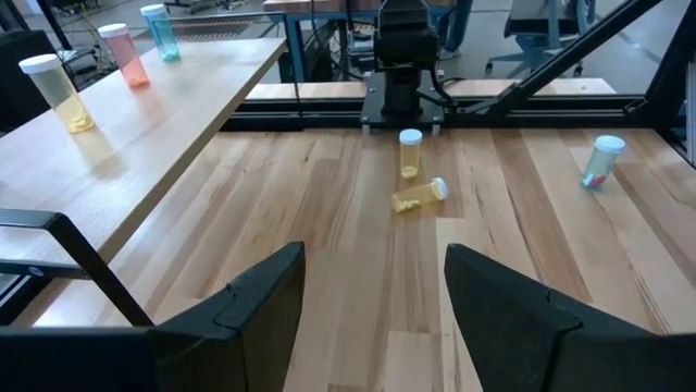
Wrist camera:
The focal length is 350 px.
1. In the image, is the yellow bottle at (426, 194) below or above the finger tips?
above
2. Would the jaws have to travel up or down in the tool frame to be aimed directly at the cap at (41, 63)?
up
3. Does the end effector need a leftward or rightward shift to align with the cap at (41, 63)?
left
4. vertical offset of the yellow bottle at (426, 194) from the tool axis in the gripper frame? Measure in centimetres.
down by 8.0 centimetres
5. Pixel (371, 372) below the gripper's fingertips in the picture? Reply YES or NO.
YES
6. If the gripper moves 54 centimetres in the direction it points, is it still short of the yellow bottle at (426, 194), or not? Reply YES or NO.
NO
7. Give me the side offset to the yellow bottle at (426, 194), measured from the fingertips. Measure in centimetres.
right by 7.8 centimetres
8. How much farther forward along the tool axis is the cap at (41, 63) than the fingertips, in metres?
approximately 0.202 metres
